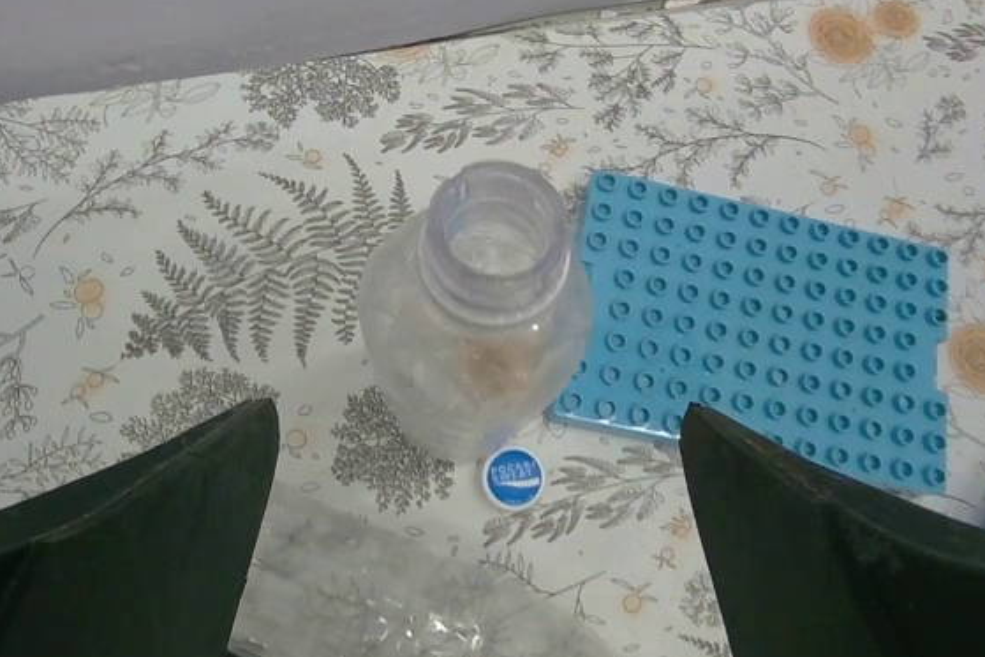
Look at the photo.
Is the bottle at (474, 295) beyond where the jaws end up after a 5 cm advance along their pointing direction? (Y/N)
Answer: N.
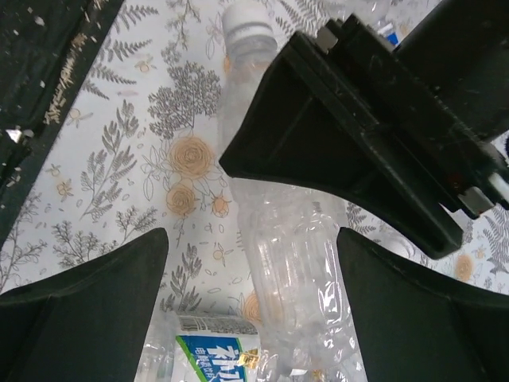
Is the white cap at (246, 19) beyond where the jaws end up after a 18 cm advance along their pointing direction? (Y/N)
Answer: N.
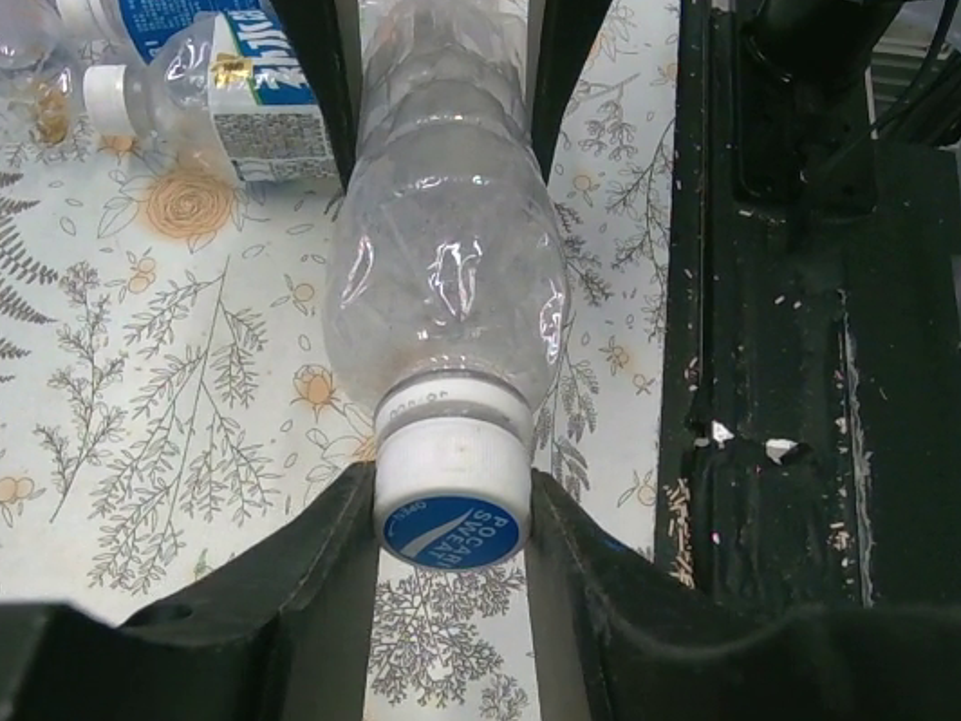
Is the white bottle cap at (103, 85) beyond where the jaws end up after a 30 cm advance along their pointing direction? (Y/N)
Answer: N.
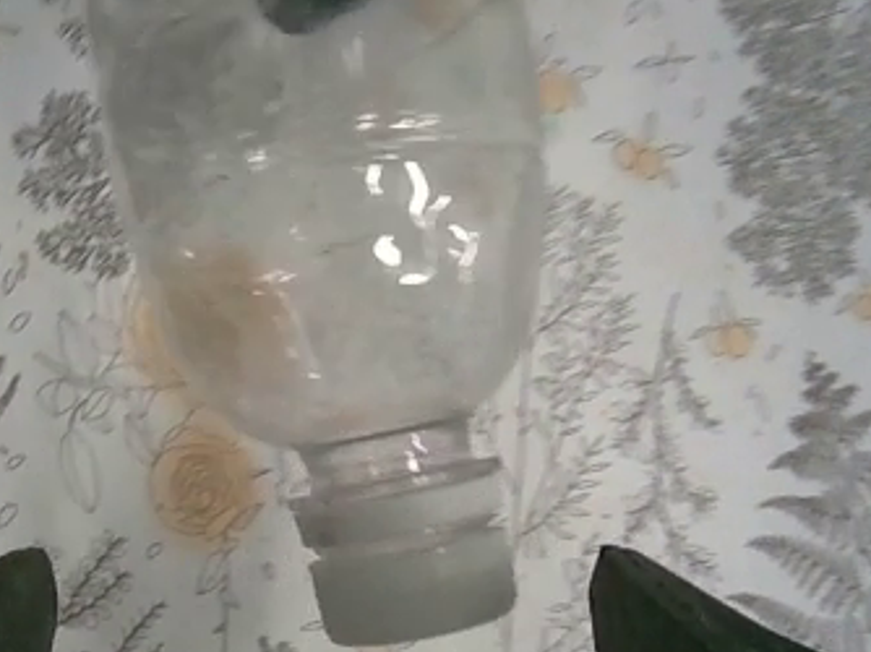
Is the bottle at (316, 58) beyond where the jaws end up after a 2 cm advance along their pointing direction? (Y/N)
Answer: Y.
